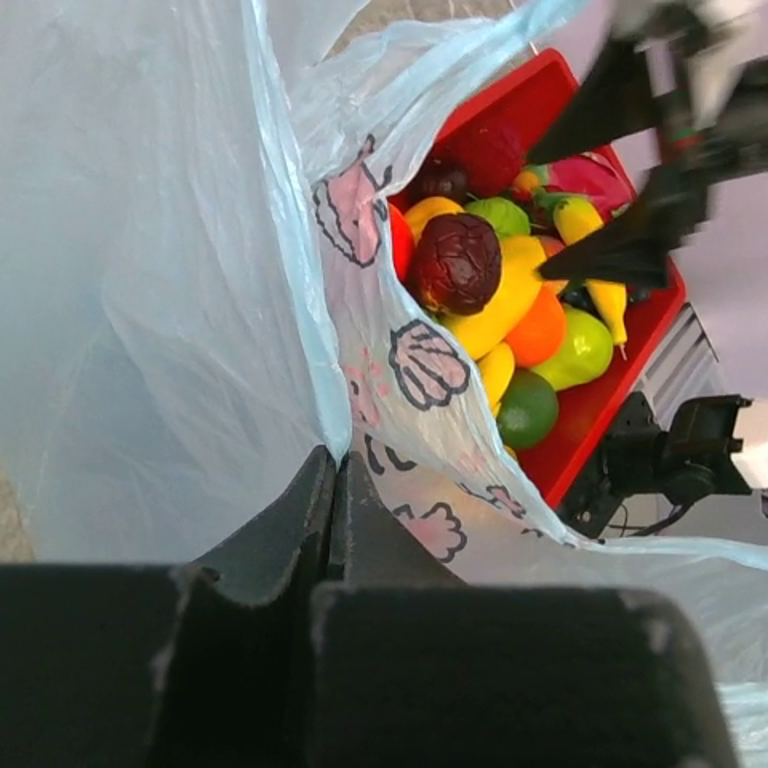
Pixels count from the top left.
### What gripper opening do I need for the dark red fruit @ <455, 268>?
about 6.0 centimetres

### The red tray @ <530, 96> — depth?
about 60.2 centimetres

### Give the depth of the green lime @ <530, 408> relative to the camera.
about 51.3 centimetres

